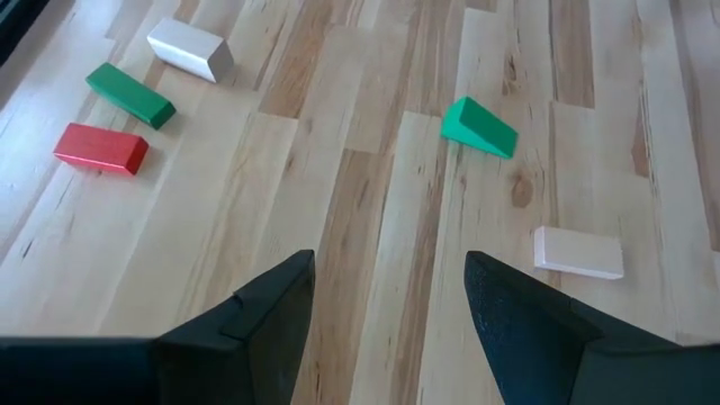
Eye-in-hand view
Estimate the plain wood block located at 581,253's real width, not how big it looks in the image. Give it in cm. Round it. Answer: Probably around 3 centimetres.
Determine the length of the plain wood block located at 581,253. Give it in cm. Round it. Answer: Estimated 6 centimetres.
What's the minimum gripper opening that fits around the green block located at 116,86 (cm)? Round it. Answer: 3 centimetres wide.
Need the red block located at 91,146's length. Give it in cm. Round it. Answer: around 7 centimetres
